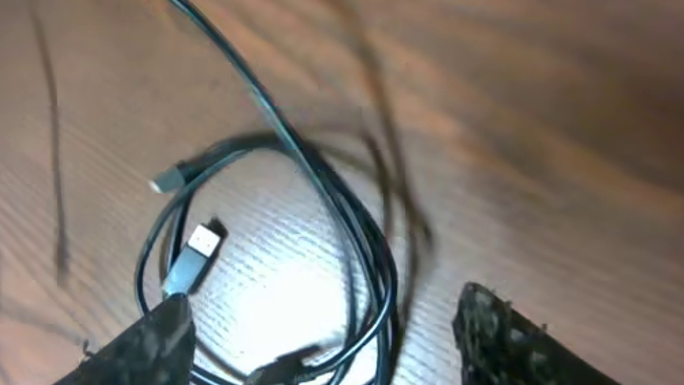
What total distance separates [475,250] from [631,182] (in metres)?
0.060

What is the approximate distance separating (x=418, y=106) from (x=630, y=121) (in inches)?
2.98

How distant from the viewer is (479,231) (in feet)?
0.590

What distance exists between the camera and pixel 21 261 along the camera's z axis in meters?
0.263

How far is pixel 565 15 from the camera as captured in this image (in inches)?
6.61

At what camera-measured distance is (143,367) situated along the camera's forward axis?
75 millimetres

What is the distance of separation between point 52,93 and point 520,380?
0.931 ft

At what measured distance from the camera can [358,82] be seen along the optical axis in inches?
7.60

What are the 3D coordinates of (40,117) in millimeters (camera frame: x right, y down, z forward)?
(-184, -46, 255)

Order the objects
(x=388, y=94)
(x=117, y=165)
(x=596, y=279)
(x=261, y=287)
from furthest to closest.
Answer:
(x=117, y=165) → (x=261, y=287) → (x=388, y=94) → (x=596, y=279)

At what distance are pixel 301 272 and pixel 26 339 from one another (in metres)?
0.193

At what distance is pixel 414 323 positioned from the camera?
0.619 feet

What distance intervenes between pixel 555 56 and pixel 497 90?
0.078ft

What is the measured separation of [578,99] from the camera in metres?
0.168

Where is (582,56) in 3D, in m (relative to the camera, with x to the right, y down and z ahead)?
(0.089, -0.051, 0.167)

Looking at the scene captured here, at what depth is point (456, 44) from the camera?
0.591ft

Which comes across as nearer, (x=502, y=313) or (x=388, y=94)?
(x=502, y=313)

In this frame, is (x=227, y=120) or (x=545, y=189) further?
(x=227, y=120)

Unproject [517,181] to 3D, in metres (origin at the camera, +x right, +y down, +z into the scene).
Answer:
(0.067, -0.004, 0.175)

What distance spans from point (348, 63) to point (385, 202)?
0.207ft

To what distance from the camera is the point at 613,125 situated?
6.47 inches

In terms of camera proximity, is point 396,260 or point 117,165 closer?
point 396,260

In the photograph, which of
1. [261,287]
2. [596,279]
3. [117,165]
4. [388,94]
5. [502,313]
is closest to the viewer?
[502,313]
